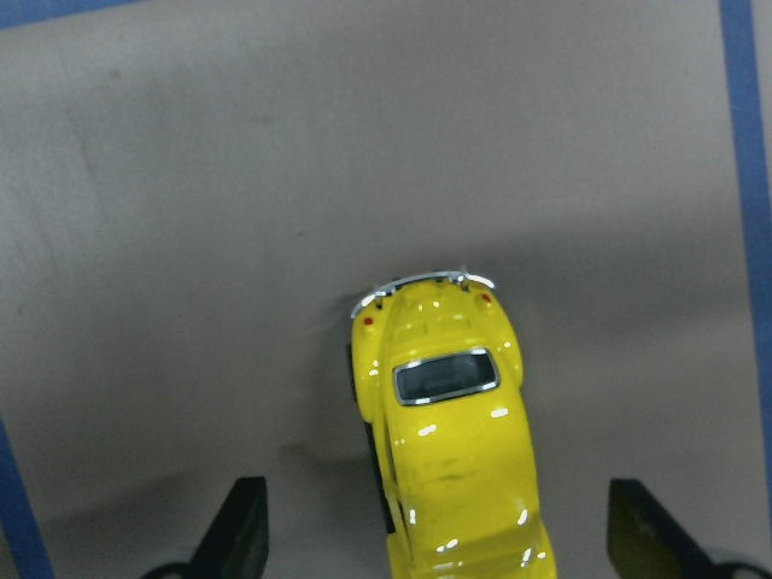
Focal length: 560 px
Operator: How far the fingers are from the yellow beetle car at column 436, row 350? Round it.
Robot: 5 centimetres
